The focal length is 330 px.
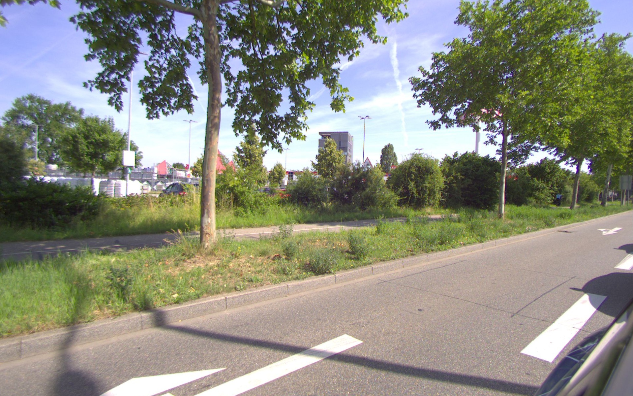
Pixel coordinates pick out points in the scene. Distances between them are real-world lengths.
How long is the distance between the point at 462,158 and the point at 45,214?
30.5m

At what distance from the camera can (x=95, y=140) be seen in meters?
28.4

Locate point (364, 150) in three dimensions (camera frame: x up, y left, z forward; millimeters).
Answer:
(6347, -7844, 49178)

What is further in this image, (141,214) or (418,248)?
(141,214)

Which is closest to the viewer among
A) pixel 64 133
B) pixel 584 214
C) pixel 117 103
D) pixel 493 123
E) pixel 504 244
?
pixel 117 103

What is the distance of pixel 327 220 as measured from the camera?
1631 centimetres

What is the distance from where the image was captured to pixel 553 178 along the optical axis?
44765 mm

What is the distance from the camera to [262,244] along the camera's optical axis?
25.5ft

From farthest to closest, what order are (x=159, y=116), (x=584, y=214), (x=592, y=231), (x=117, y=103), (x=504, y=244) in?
(x=584, y=214), (x=592, y=231), (x=504, y=244), (x=159, y=116), (x=117, y=103)

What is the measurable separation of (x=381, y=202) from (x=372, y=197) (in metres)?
1.12

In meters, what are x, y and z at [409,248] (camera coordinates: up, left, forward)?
(-1.25, -2.34, 7.82)

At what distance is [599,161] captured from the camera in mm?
37988

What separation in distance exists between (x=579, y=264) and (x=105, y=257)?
32.7 ft

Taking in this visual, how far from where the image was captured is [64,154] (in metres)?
28.0

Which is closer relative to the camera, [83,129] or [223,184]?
[223,184]

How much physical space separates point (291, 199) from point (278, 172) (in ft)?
114

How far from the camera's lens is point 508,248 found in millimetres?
9459

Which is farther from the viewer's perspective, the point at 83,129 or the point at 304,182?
the point at 83,129

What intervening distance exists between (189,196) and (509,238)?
1240 cm

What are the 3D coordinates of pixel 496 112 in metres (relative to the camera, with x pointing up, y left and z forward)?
(4.44, -10.35, 18.38)

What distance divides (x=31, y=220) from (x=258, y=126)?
7767 millimetres

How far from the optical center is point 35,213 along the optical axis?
1003 cm

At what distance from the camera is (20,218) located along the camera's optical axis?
32.7ft
